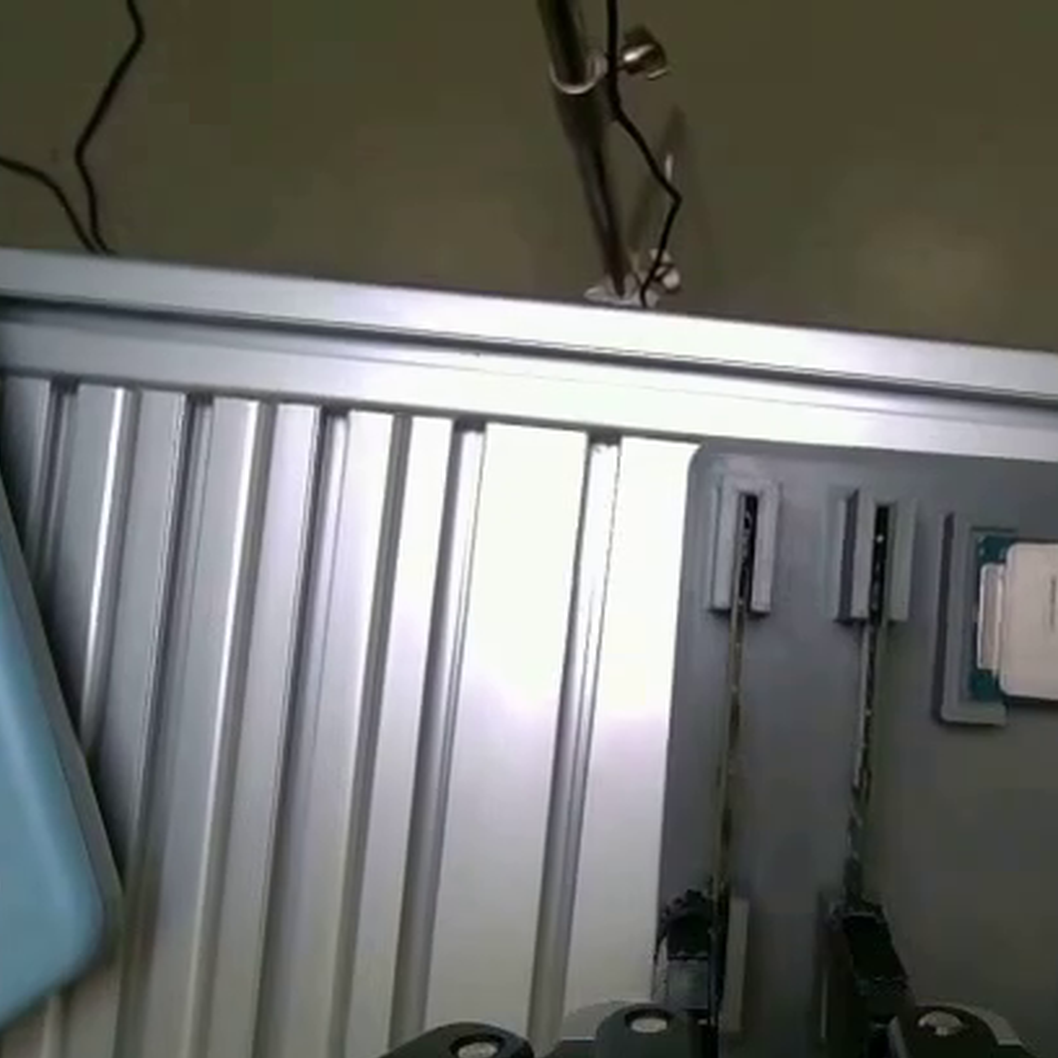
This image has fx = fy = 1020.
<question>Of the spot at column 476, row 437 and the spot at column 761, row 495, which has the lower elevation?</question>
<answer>The spot at column 476, row 437</answer>
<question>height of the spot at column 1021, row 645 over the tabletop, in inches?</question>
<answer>0.8 inches</answer>
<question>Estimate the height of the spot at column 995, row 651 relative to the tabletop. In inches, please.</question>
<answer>0.8 inches</answer>
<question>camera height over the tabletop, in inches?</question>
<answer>11.5 inches</answer>
